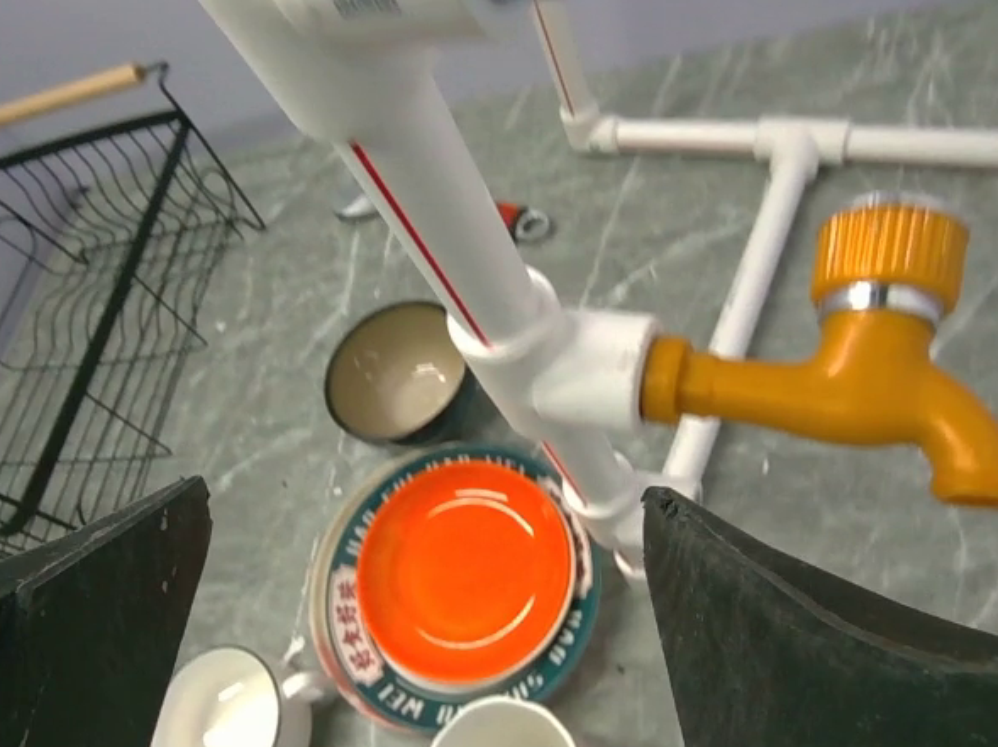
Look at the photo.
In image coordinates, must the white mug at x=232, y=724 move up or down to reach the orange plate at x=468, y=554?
up
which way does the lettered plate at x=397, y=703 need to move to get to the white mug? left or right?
left
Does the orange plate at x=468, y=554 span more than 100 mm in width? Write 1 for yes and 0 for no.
1
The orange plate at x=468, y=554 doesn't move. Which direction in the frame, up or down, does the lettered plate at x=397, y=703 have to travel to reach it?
up
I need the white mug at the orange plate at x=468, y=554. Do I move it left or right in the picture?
right
